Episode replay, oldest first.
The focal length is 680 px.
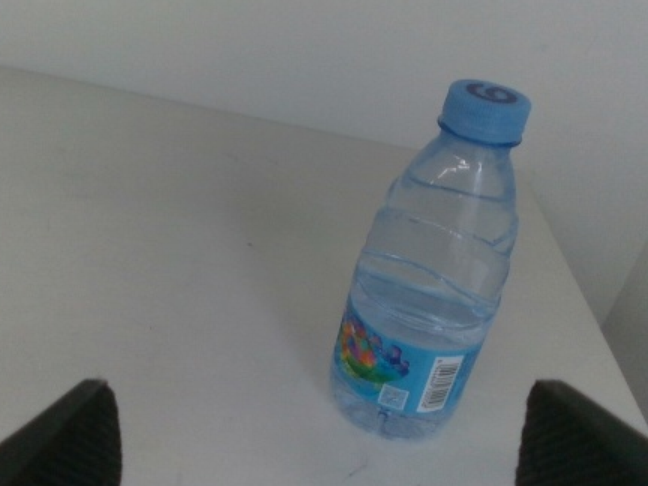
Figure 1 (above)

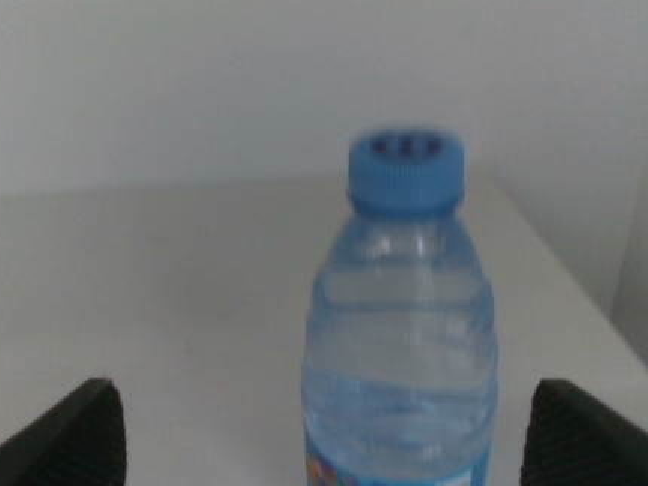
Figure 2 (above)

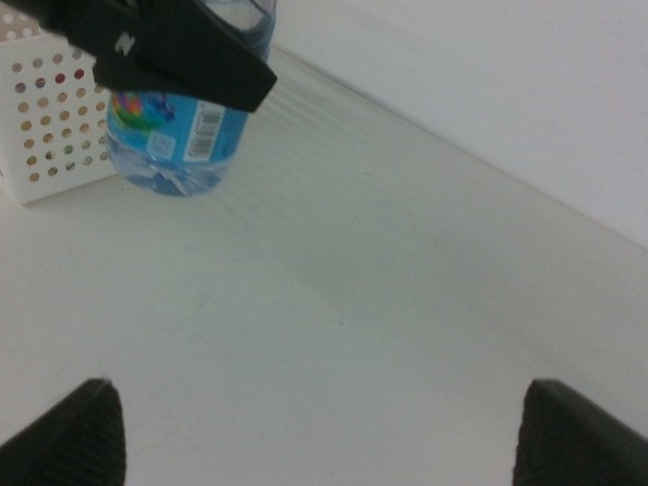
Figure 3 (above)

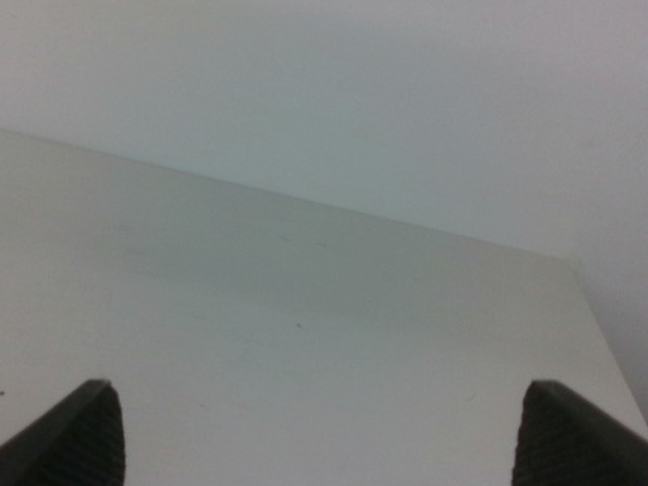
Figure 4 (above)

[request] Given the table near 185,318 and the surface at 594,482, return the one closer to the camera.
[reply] Closer: the surface at 594,482
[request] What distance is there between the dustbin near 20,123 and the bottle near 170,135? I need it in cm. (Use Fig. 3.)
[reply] Around 27.2 cm, point to point.
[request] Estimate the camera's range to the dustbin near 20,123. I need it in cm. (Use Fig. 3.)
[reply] Roughly 50.6 cm.
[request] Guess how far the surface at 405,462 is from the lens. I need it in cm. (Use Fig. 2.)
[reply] 20.0 cm or so.
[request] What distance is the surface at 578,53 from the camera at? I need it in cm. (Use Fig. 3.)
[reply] Its depth is about 59.6 cm.
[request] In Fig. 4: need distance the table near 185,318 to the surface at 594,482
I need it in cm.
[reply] Somewhere around 35.9 cm.
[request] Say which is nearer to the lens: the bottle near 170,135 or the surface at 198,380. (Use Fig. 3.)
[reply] The nearer one is the bottle near 170,135.
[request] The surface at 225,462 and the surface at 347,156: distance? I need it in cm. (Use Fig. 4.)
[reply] My estimate is 36.0 cm.
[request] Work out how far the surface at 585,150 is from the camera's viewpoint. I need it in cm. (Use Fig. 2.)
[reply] 57.1 cm or so.
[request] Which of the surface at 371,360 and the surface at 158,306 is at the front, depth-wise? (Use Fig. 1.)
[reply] Looks like the surface at 371,360.
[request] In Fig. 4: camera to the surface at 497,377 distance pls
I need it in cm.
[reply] 45.5 cm, roughly.
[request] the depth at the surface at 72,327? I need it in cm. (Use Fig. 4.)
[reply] 39.8 cm from the camera.
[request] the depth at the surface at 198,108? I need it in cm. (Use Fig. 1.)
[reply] It's roughly 60.3 cm from the lens.
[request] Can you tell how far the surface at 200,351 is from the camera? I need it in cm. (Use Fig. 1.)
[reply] 34.5 cm or so.
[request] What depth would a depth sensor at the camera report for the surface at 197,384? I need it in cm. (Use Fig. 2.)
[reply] Its depth is about 33.5 cm.
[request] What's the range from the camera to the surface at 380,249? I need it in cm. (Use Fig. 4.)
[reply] Depth: 58.4 cm.
